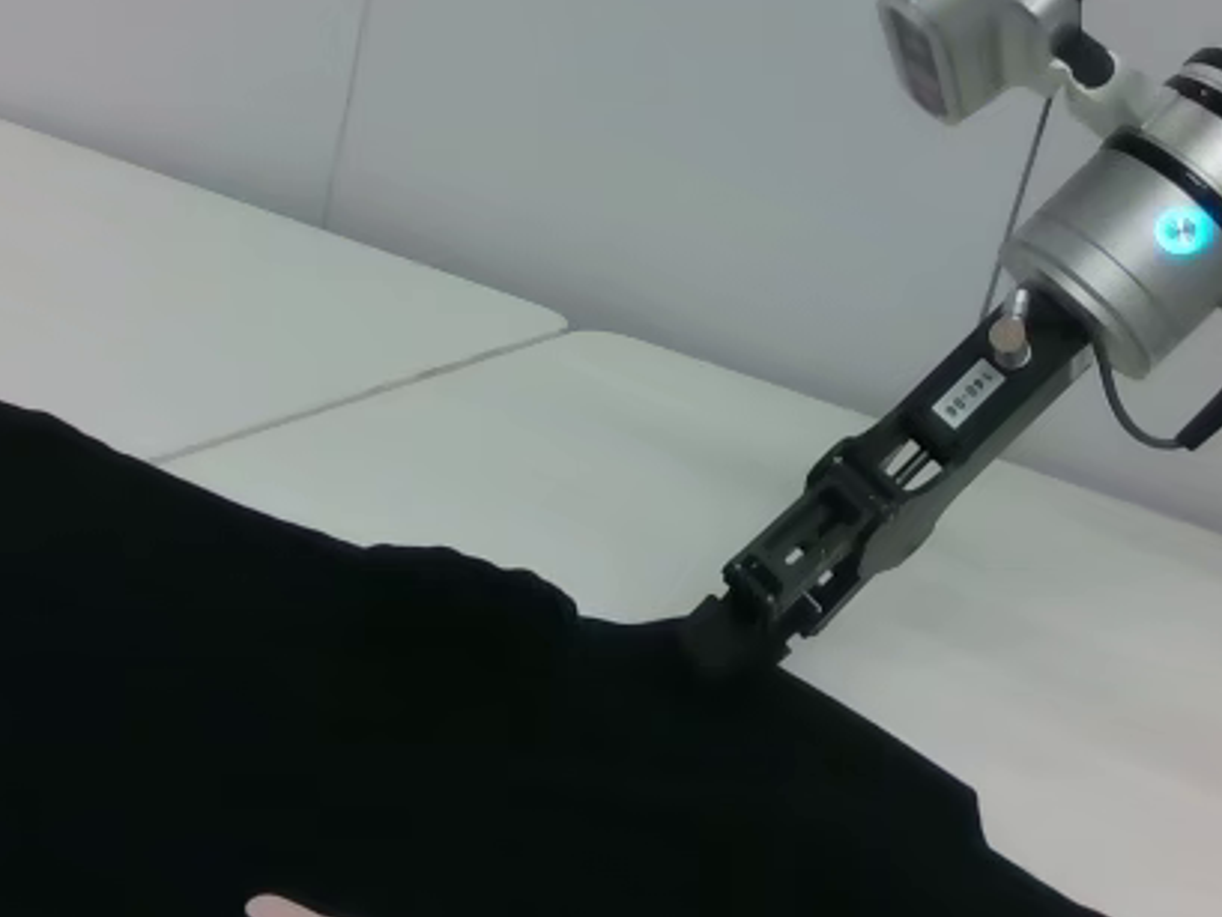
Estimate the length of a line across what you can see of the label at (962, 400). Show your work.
Actual span ≈ 2.1 cm
Opposite edges: (943, 420), (996, 367)
Span in the image = sqrt((996 - 943)^2 + (420 - 367)^2) = 75 px
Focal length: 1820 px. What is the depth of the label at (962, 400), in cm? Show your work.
Depth = focal length * actual span / span in the image = 1820 * 2.1 / 75 = 51.0 cm
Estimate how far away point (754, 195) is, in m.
0.892
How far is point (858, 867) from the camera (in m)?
0.448
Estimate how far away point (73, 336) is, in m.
0.732
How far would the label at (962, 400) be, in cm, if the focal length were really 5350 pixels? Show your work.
Depth = focal length * actual span / span in the image = 5350 * 2.1 / 75 = 149.8 cm
